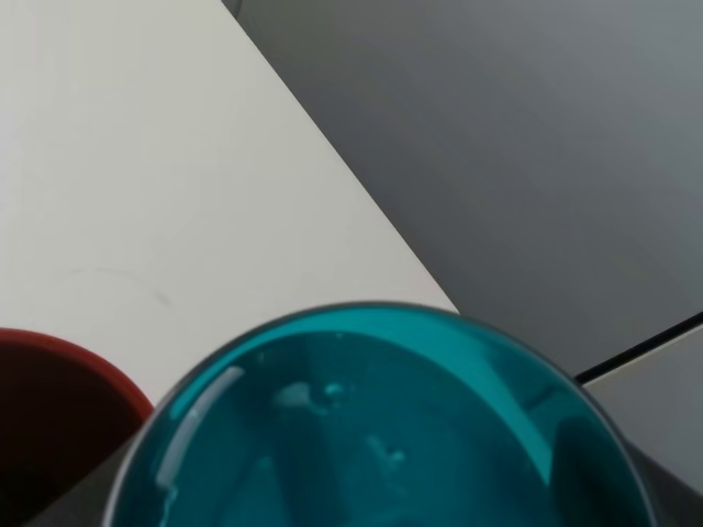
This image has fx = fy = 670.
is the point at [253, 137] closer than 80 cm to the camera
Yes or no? yes
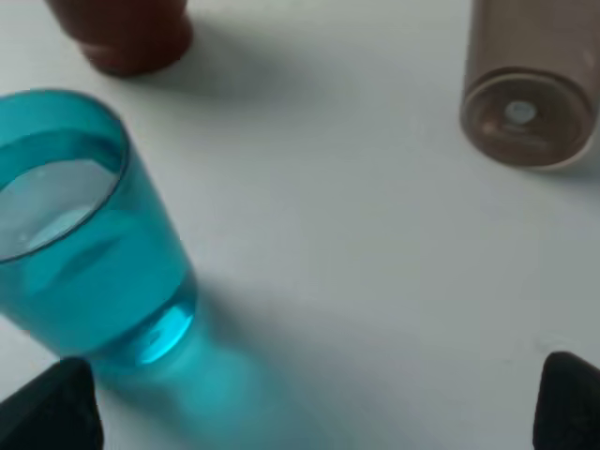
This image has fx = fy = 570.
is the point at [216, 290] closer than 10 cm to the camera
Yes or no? no
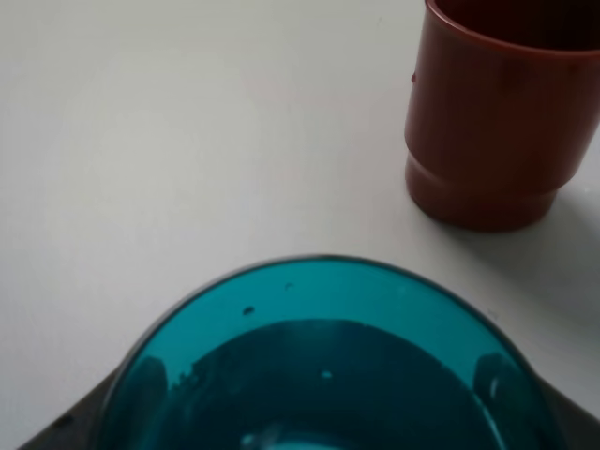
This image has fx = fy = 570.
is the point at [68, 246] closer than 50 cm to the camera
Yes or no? yes
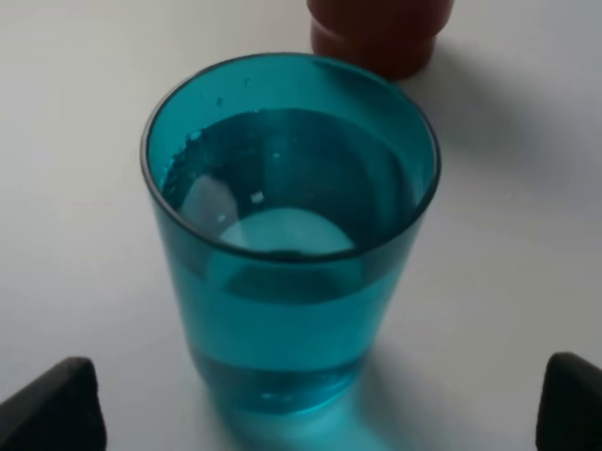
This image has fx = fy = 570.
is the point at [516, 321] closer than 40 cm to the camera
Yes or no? yes
